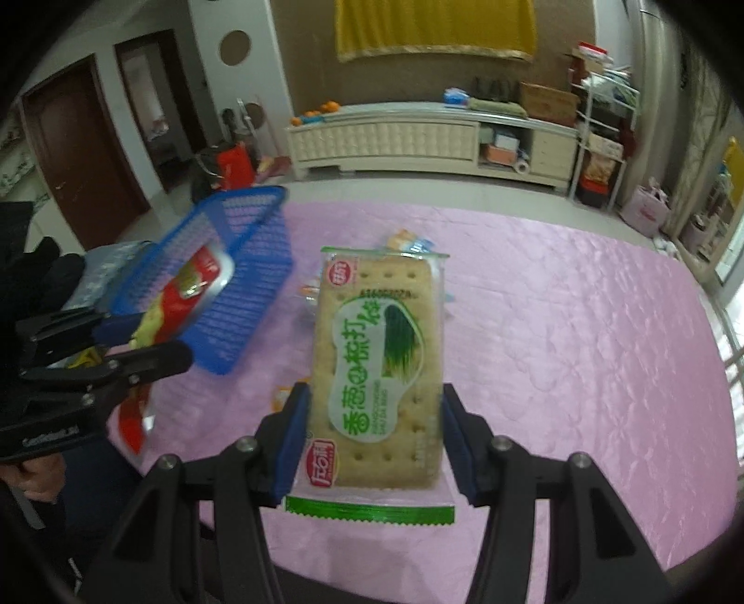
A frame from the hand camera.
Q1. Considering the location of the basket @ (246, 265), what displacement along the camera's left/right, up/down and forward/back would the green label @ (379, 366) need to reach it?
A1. 14.2 cm left, 7.5 cm up, 17.4 cm forward

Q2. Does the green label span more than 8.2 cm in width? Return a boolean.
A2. False

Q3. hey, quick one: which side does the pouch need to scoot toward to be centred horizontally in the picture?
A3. Right

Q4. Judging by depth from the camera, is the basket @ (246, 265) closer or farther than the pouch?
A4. Farther

